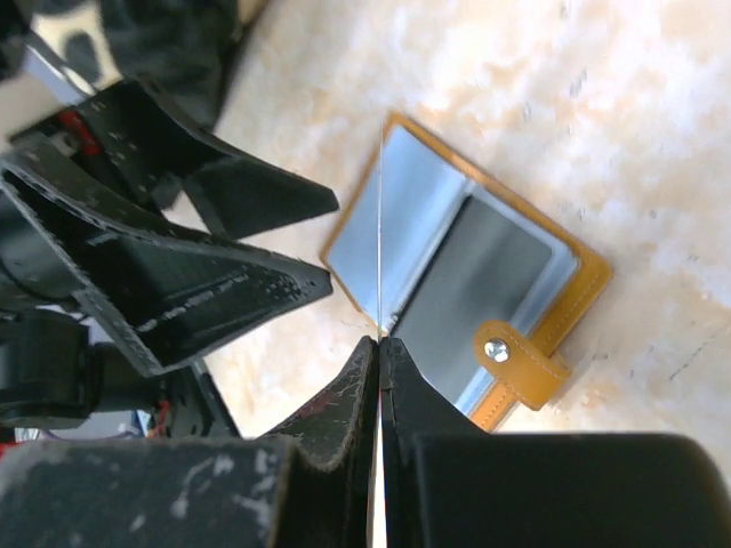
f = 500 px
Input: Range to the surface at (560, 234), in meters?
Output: 0.205 meters
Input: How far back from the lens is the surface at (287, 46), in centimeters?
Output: 39.7 centimeters
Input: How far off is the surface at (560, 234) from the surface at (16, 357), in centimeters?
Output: 39.1 centimeters
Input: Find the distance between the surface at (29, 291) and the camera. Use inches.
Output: 9.3 inches
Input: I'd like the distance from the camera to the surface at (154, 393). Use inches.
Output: 17.8 inches
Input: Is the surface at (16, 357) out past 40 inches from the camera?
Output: No
